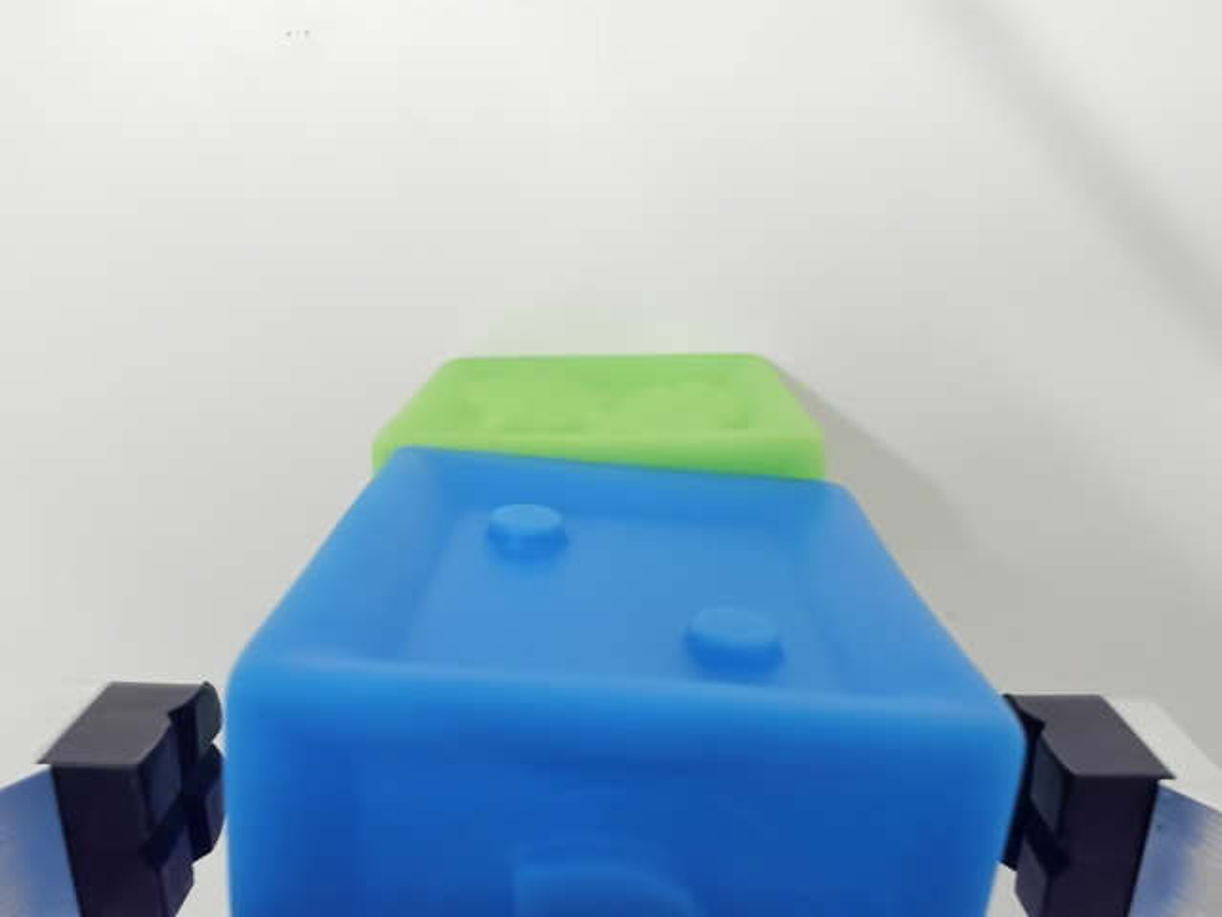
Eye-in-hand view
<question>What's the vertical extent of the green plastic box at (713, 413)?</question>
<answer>5.0 centimetres</answer>
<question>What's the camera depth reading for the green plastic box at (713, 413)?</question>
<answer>12.3 centimetres</answer>
